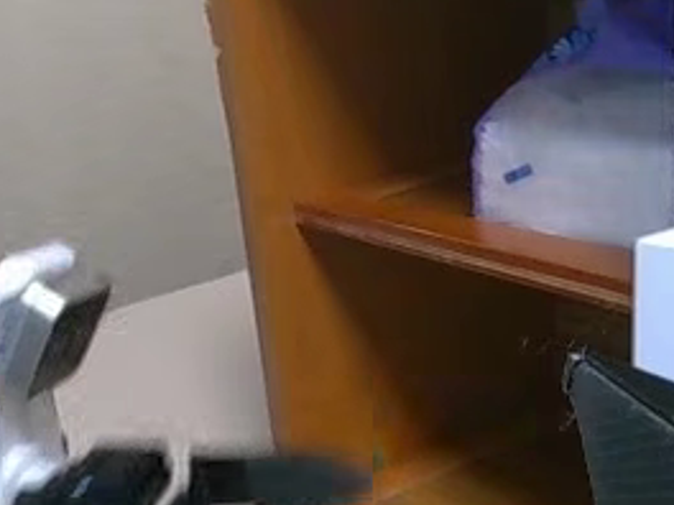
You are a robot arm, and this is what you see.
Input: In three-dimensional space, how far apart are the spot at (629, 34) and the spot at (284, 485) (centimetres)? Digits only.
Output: 18.3
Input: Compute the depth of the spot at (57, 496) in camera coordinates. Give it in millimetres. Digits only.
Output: 319
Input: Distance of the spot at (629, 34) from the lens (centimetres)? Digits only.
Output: 32.8
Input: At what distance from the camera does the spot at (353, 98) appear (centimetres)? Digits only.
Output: 41.2
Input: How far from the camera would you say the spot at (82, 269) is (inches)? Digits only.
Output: 13.1
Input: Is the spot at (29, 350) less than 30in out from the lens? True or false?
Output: true
